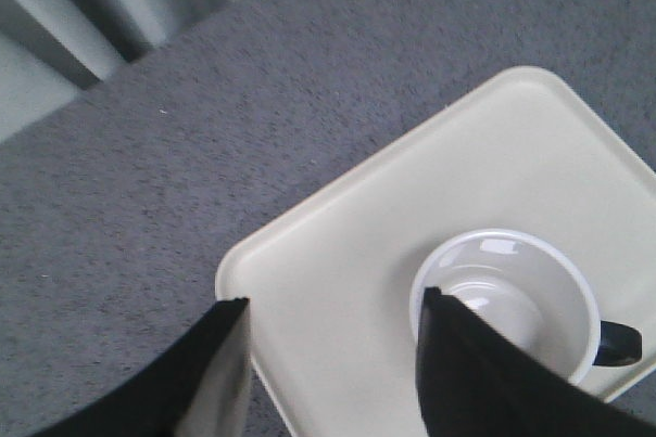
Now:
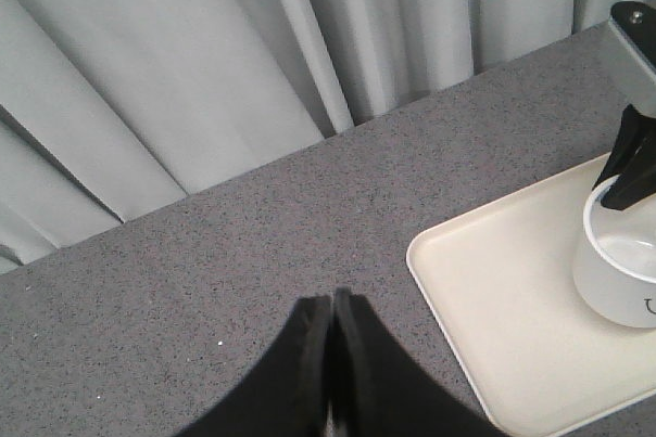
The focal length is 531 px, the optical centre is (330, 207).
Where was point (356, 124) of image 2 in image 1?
[128, 59]
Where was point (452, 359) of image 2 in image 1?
[290, 427]
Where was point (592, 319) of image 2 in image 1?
hidden
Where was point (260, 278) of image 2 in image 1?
[15, 340]
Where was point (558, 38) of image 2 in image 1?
out of view
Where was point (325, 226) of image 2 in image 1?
[99, 243]
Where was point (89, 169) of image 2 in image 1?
out of view
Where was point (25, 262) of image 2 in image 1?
out of view
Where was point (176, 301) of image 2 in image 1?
out of view
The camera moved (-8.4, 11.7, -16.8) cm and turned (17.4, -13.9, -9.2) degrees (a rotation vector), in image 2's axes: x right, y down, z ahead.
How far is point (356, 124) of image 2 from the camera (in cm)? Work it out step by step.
Same point in image 1: (128, 59)
Lens distortion: small
Without the rotation = (128, 59) rotated by (-17.4, 13.9, 9.2) degrees = (282, 210)
Parallax in y = 210 - 124 = 86 px
Pixels from centre = 210 - 207 = 3 px
Depth = (focal length · move down - pixels from centre · move ahead) / parallax = (531 · 11.7 - 3 · (-16.8)) / 86 = (6212.7 - (-50.4)) / 86 = 6263.1 / 86 = 72.8 cm
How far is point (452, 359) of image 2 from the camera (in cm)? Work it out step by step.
Same point in image 1: (290, 427)
Lens distortion: small
Without the rotation = (290, 427) rotated by (-17.4, 13.9, 9.2) degrees = (368, 651)
Parallax in y = 651 - 359 = 292 px
Pixels from centre = 651 - 207 = 444 px
Depth = (focal length · move down - pixels from centre · move ahead) / parallax = (531 · 11.7 - 444 · (-16.8)) / 292 = (6212.7 - (-7459.2)) / 292 = 13671.9 / 292 = 46.8 cm
